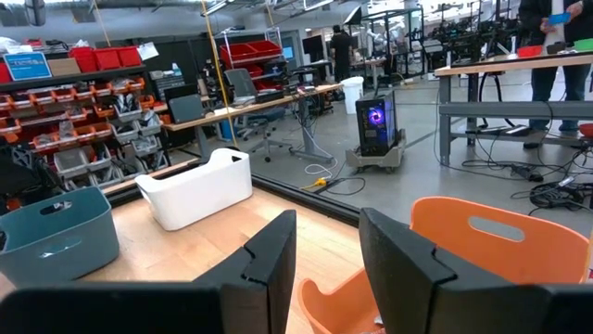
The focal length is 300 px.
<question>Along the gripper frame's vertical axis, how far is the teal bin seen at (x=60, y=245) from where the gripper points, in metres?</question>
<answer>down: 0.180 m</answer>
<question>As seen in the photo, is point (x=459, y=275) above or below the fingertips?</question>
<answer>below</answer>
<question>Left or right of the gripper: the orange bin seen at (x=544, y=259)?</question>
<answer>right</answer>
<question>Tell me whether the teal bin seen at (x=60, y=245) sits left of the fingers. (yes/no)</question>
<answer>yes</answer>
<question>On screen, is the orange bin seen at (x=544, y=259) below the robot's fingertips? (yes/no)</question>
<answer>yes</answer>
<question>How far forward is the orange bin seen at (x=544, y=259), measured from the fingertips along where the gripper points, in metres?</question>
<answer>0.113 m</answer>
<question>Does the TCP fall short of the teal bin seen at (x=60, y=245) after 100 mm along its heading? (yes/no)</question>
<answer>yes</answer>
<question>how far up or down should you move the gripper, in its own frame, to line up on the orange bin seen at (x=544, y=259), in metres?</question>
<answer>down: 0.103 m</answer>
